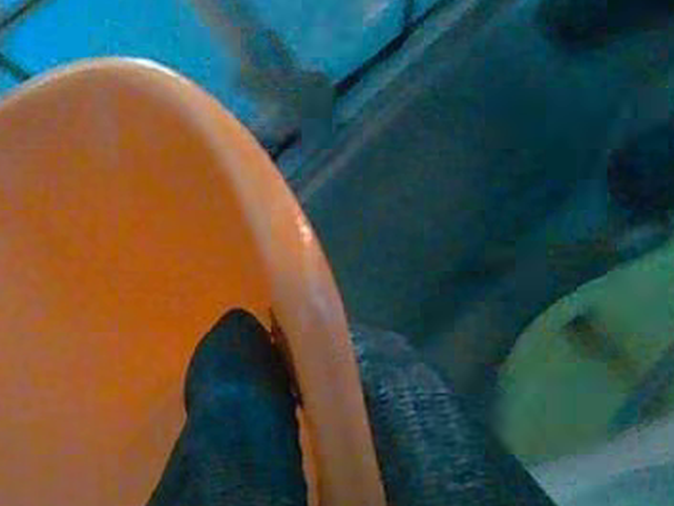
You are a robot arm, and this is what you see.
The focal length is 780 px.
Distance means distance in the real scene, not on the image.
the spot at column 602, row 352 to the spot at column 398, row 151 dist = 18.9 cm
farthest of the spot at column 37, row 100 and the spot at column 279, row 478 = The spot at column 37, row 100
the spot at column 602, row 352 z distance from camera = 48.8 cm
